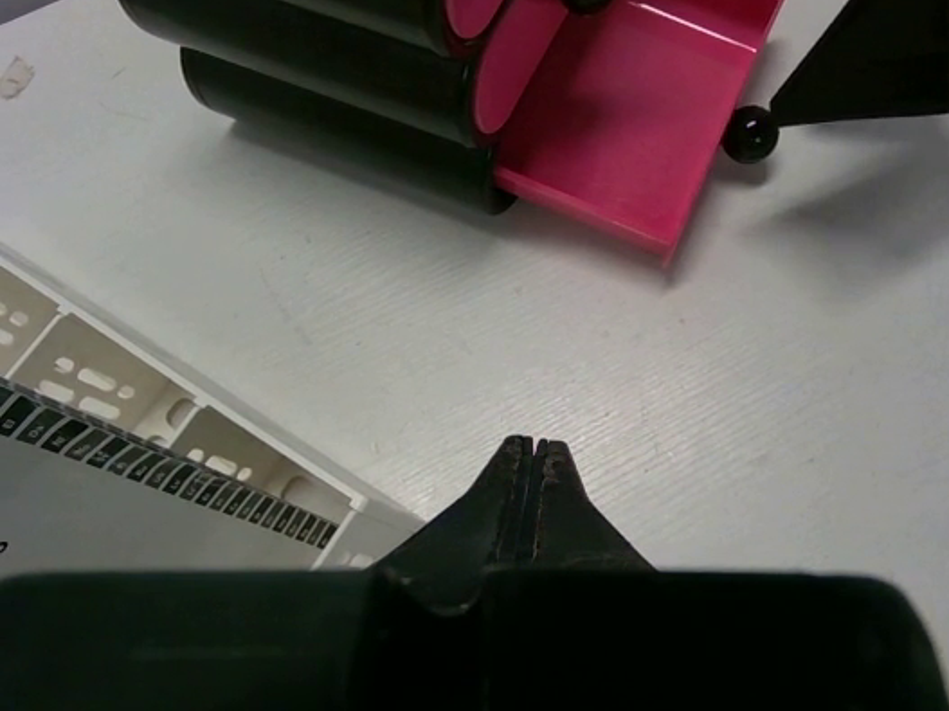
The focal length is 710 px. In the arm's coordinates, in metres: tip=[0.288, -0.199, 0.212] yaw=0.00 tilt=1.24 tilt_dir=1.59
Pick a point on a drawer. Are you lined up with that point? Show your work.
Drawer: at (629, 108)
Where the gripper would land if lowered straight down: (568, 557)
Gap right in the image ≈ 0.035 m
Gap up in the image ≈ 0.250 m
Image right, in the arm's axes = (cos(yaw), sin(yaw)) = (cos(0.00), sin(0.00)) = (1.000, 0.000)
Image up, in the arm's axes = (-sin(yaw), cos(yaw)) = (0.000, 1.000)
Move = gap right · image right + gap up · image up = 0.035 · (1.000, 0.000) + 0.250 · (0.000, 1.000) = (0.035, 0.250) m
Goal = tip + move = (0.288, -0.199) + (0.035, 0.250) = (0.323, 0.051) m
Distance to move = √(0.035² + 0.250²) = 0.252 m
Lined up (within 0.02 m)? 0.252 ≥ 0.02, so no
